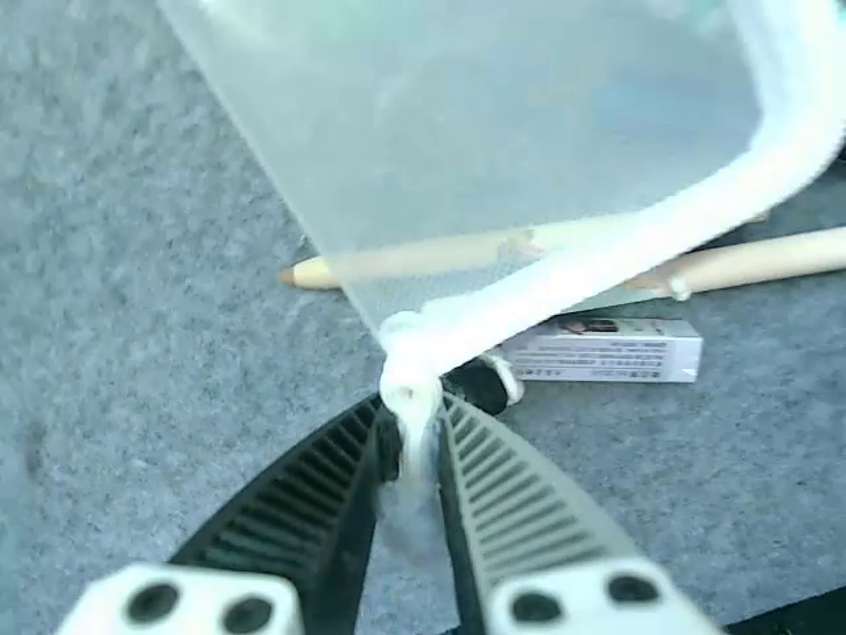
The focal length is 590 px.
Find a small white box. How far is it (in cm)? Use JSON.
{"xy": [603, 349], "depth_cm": 18.2}
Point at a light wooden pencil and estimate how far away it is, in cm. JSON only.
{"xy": [781, 259], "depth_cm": 16.8}
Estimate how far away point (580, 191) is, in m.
0.177
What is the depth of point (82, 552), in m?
0.252
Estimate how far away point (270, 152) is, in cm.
18.2
